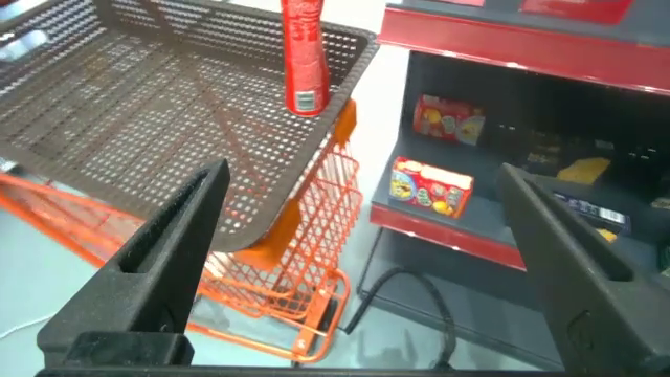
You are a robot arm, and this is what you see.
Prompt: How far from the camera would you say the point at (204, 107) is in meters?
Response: Approximately 0.49 meters.

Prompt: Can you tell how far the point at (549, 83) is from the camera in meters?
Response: Roughly 0.63 meters from the viewpoint.

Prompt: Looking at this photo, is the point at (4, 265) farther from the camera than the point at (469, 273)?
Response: Yes

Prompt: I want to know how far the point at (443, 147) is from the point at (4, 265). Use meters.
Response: 1.52 meters or so.

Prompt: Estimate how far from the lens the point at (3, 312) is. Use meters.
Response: Approximately 1.11 meters.

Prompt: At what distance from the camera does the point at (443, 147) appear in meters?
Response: The point at (443, 147) sits about 0.79 meters away.

